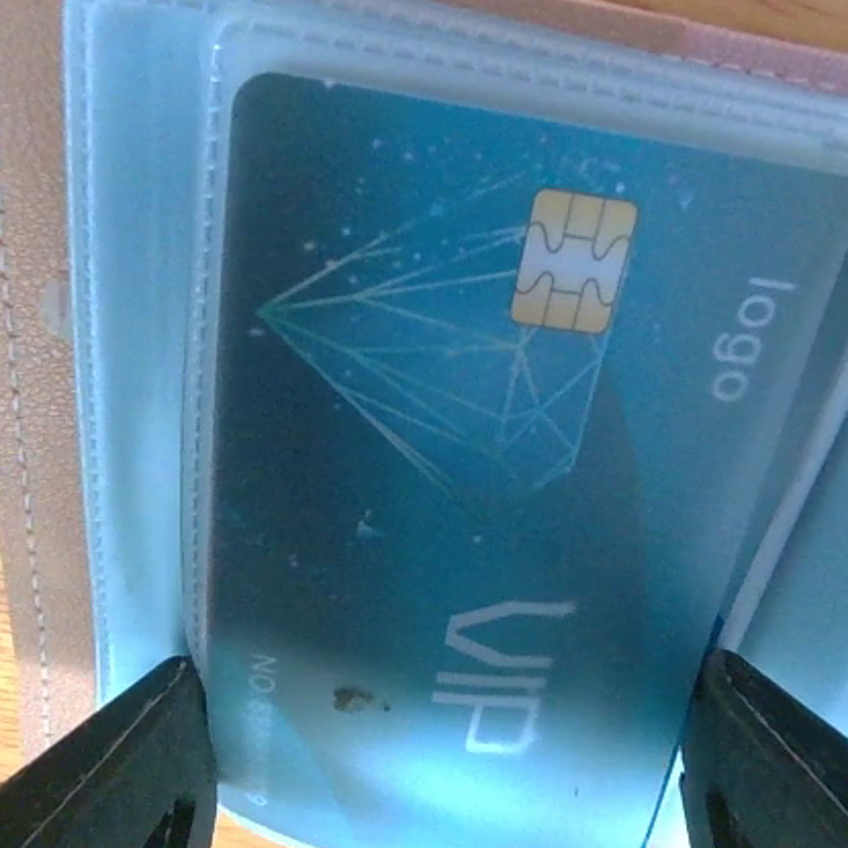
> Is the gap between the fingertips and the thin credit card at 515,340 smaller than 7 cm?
Yes.
